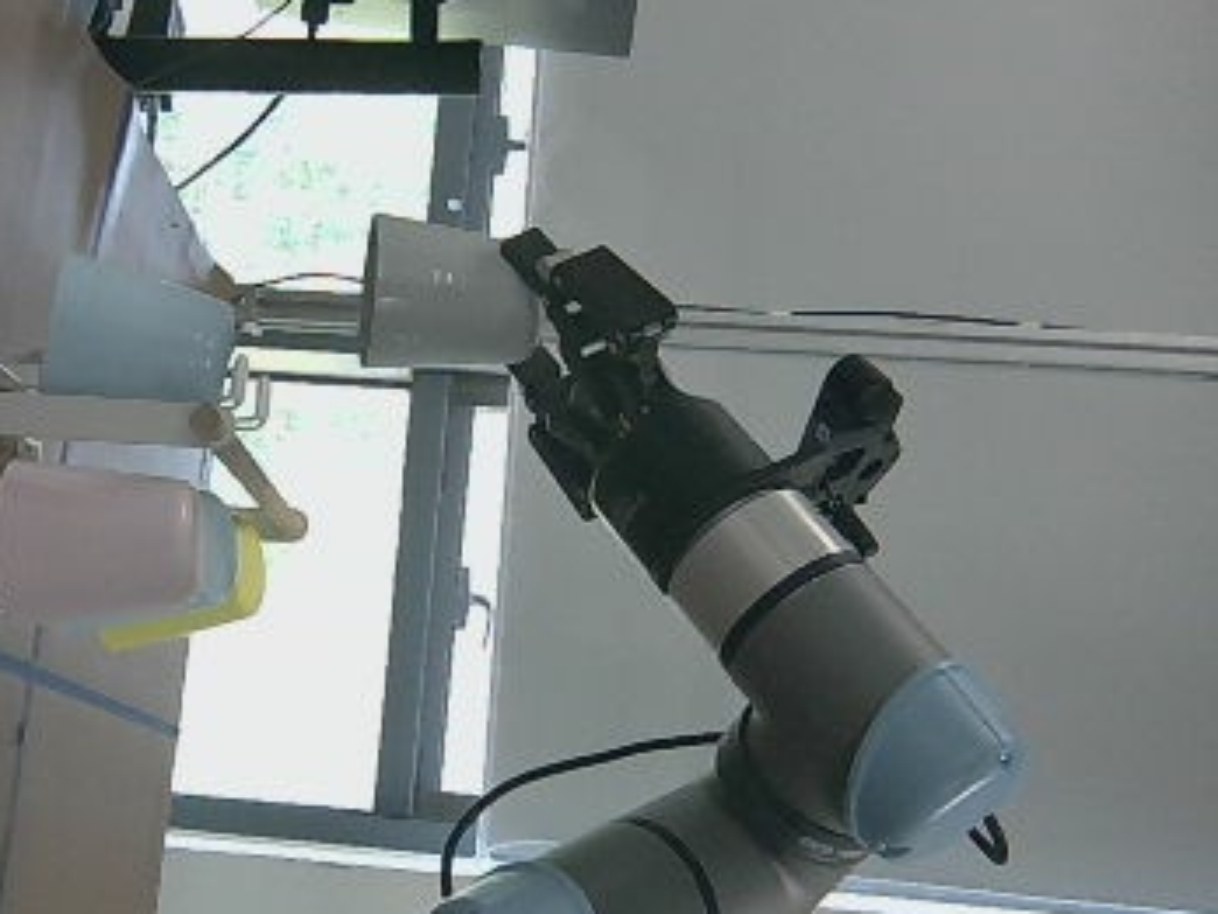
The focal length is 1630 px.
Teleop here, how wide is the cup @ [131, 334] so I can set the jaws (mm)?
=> 56 mm
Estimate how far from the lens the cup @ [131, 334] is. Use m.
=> 0.73 m
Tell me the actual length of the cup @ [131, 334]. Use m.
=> 0.08 m
